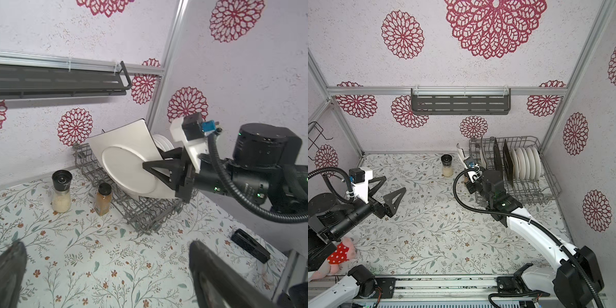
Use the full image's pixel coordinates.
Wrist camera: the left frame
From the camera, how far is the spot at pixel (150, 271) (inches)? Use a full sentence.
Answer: The spot at pixel (150, 271) is at a depth of 19.5 in.
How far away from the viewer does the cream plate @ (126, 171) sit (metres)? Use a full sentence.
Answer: The cream plate @ (126, 171) lies at roughly 0.421 m from the camera.
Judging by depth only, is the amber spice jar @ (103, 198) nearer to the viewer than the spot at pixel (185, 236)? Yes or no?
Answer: yes
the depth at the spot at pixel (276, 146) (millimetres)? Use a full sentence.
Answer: Looking through the camera, the spot at pixel (276, 146) is about 297 mm away.
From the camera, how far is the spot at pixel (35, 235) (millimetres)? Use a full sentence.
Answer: In this image, the depth of the spot at pixel (35, 235) is roughly 438 mm.
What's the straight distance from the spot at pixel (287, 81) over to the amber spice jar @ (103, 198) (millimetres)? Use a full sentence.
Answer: The spot at pixel (287, 81) and the amber spice jar @ (103, 198) sit about 696 mm from each other.
